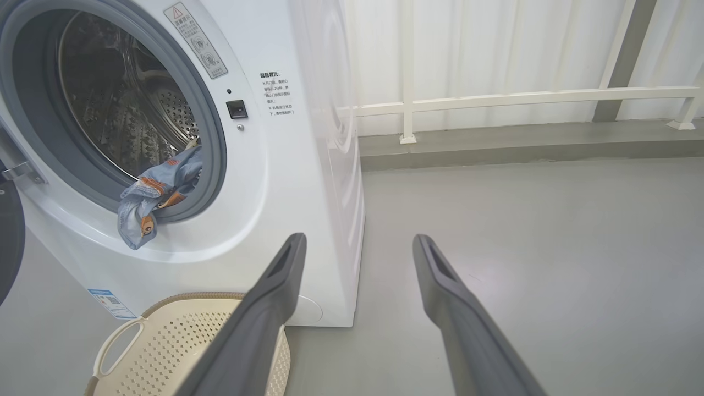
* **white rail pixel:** (522, 99)
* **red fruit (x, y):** not in this picture
